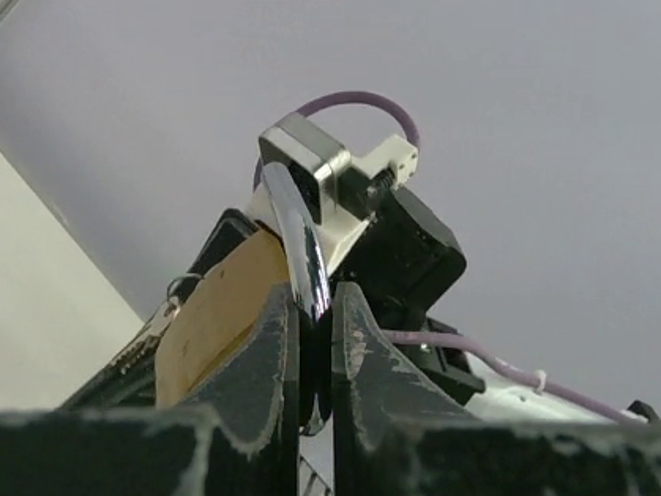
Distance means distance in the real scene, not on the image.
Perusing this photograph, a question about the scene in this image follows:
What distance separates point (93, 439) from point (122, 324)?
773mm

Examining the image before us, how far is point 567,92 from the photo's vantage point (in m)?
0.71

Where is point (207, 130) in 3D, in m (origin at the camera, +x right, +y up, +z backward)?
(-0.161, 0.154, -0.799)

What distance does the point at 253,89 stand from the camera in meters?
0.78

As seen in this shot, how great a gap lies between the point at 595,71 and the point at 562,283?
0.846ft

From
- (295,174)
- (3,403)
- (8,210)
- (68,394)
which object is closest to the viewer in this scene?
(295,174)

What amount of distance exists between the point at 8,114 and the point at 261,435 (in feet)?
3.02

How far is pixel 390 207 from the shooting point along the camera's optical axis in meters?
0.34

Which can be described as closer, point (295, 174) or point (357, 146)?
point (295, 174)

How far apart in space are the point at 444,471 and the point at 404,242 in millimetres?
313

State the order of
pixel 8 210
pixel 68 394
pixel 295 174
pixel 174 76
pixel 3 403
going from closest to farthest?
pixel 295 174 < pixel 3 403 < pixel 68 394 < pixel 8 210 < pixel 174 76

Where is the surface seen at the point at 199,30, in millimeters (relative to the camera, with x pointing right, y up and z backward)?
(-167, 277, -770)

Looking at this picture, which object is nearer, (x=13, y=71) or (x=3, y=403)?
(x=3, y=403)

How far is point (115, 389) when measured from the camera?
26.8cm

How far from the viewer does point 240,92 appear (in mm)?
779

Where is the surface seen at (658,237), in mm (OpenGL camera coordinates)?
(394, 13, -737)

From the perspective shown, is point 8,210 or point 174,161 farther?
point 174,161

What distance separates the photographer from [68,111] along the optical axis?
2.718 ft

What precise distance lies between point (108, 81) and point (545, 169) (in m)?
0.57

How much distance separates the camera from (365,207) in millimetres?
290

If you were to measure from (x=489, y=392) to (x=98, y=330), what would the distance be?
0.49 meters

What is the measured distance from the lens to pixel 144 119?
0.81 metres

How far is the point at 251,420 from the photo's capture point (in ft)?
0.24
